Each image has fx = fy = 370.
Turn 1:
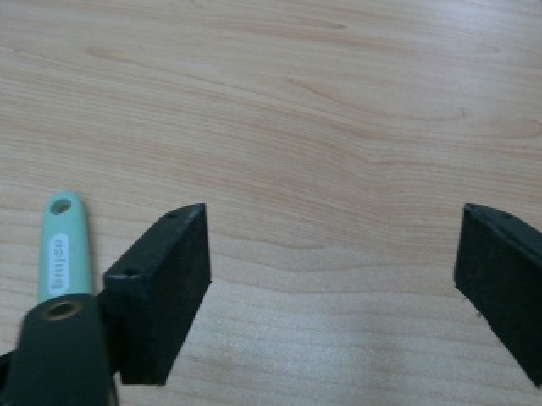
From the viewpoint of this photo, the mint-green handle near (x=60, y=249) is 0.143 m away.
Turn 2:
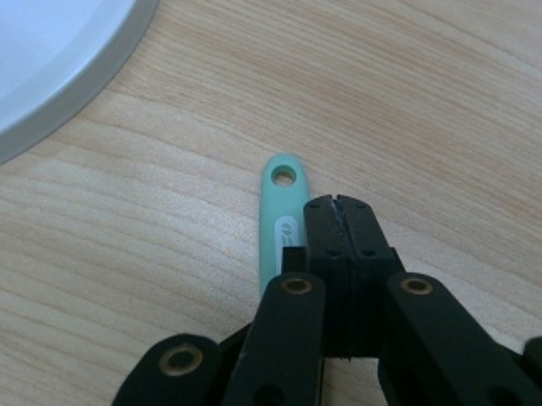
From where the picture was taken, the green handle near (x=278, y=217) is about 0.101 m away.
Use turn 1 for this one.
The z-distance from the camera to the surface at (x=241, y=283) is 0.143 m.
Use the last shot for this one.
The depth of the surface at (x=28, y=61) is 0.133 m.
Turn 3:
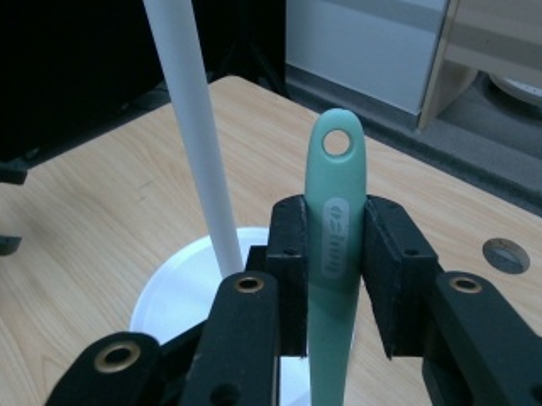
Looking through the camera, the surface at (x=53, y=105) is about 1.403 m away.
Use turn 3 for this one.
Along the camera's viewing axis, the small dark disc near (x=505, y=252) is 0.387 m out.
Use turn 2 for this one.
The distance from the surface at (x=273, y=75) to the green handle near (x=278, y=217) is 0.064 m.
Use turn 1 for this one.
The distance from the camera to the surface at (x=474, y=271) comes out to 0.086 m.
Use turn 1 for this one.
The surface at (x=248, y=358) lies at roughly 0.129 m from the camera.
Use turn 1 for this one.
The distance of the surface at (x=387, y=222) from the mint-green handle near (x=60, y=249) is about 0.129 m.
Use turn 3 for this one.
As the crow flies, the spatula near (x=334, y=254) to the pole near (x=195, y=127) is 0.113 m.
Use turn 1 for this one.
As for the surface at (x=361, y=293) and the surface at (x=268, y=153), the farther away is the surface at (x=268, y=153).
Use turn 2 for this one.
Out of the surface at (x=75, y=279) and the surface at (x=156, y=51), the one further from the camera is the surface at (x=156, y=51).
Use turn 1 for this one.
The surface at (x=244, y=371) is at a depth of 0.127 m.
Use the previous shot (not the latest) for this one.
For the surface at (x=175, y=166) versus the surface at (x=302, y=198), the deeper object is the surface at (x=175, y=166).
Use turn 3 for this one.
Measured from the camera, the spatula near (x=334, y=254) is 0.106 m away.
